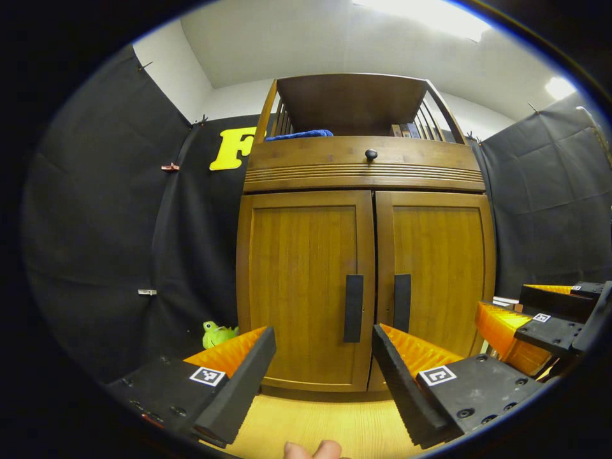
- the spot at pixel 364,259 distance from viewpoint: 37.2 cm
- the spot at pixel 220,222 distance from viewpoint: 91.0 cm
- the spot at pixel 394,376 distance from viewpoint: 6.9 cm
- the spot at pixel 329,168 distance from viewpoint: 42.2 cm
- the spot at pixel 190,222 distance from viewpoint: 89.1 cm
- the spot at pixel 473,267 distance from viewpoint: 31.8 cm
